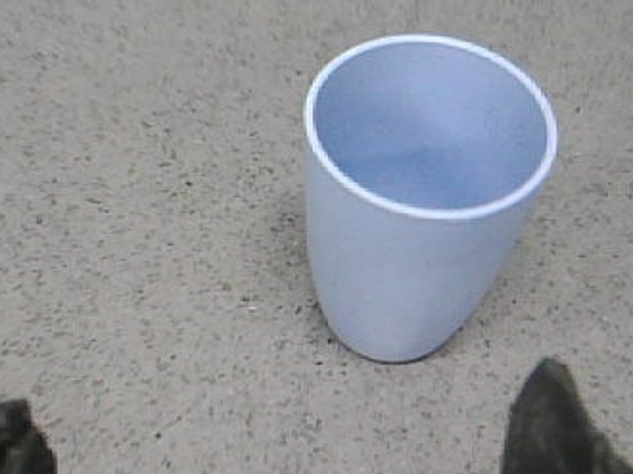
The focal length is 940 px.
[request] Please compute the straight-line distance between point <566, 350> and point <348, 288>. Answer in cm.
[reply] 10.3 cm
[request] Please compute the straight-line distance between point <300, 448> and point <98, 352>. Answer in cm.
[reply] 8.5 cm
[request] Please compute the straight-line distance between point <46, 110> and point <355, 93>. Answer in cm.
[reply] 17.8 cm
